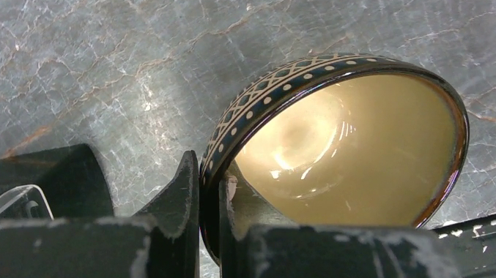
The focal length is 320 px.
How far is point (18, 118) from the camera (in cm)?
24.3
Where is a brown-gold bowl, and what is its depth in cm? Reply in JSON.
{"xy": [336, 150], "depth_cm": 16.9}
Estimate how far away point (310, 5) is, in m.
0.23
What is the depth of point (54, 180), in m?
0.20
